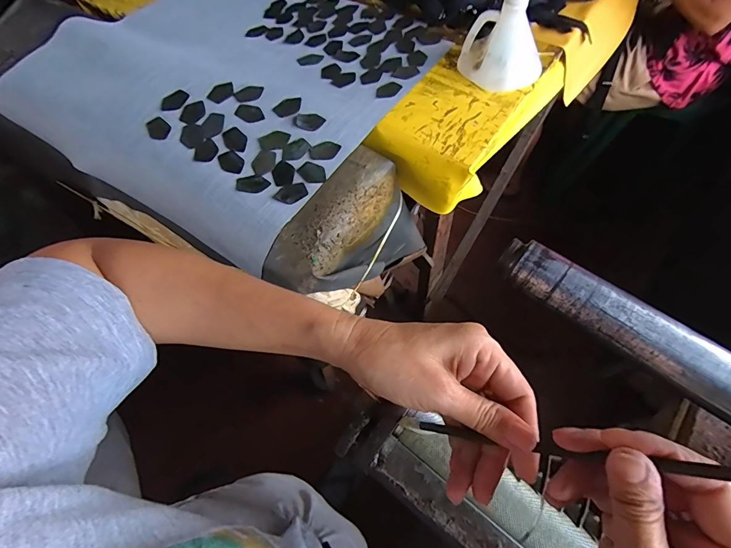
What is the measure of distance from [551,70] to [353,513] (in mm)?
1256

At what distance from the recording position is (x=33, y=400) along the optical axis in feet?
0.580

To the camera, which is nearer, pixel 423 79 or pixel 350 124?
pixel 350 124

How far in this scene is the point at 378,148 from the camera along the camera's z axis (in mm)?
693

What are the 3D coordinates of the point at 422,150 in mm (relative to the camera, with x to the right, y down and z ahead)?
(102, -220, 672)

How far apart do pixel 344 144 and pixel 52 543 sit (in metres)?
0.632

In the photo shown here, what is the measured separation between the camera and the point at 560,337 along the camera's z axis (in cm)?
104.7

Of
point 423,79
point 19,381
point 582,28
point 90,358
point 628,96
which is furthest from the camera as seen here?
point 628,96

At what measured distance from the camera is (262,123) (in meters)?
0.701

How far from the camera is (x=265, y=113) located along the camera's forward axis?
708 mm

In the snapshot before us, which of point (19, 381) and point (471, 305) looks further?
point (471, 305)

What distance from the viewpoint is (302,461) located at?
1127 mm

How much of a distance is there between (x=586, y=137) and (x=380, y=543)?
1.499 m

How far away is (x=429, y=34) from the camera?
2.780ft

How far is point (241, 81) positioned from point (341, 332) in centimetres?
69.1

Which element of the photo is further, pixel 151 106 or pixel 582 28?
pixel 582 28

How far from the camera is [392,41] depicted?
2.790 ft

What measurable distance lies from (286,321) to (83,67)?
897 millimetres

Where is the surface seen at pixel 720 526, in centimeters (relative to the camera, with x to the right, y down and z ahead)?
(14.4, 10.2, 15.3)

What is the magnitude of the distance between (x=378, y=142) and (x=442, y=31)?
384mm

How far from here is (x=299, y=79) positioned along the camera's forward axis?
75.3cm

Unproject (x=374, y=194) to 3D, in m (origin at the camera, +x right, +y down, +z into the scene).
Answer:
(0.016, -0.142, 0.669)

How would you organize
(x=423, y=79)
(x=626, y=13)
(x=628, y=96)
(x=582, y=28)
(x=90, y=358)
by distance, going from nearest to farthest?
1. (x=90, y=358)
2. (x=423, y=79)
3. (x=582, y=28)
4. (x=626, y=13)
5. (x=628, y=96)
